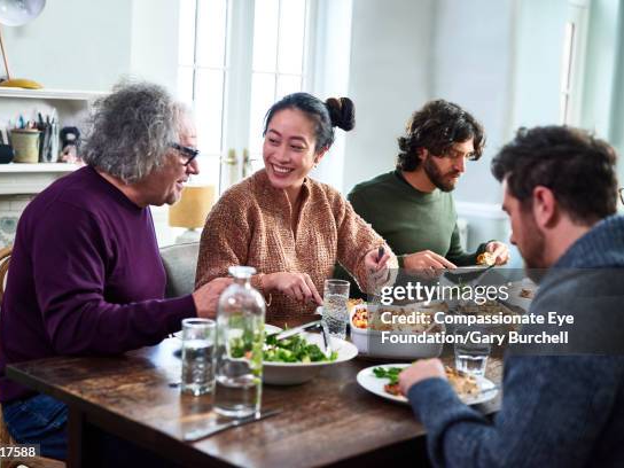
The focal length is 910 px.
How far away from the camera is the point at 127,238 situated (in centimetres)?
209

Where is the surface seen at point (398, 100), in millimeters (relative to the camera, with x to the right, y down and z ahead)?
(521, -805, 5462)

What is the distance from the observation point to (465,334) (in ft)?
6.94

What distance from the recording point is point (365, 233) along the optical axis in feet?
9.28

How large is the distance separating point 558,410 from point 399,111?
436 centimetres

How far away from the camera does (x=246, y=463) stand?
1332 millimetres

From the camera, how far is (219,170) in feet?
16.2

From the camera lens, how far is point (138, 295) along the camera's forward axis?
211 cm

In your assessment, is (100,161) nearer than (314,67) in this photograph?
Yes

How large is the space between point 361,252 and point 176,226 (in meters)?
1.63

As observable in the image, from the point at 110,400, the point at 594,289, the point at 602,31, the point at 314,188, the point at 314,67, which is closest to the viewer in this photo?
the point at 594,289

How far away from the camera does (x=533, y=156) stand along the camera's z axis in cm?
138

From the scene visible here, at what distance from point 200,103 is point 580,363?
380cm

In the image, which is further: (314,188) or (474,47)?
(474,47)

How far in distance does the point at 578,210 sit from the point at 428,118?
1.89 meters

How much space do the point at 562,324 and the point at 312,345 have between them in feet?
2.12

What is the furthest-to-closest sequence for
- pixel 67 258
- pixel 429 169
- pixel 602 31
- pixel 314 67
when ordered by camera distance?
pixel 602 31 → pixel 314 67 → pixel 429 169 → pixel 67 258

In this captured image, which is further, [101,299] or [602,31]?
[602,31]

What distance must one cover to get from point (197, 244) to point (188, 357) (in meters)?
1.11

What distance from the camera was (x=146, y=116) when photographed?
211 centimetres

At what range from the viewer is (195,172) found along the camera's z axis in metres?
2.25

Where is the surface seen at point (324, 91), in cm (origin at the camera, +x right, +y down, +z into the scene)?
(7, -84, 533)

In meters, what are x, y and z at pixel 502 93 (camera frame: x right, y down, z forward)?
(1.14, -0.84, 5.41)
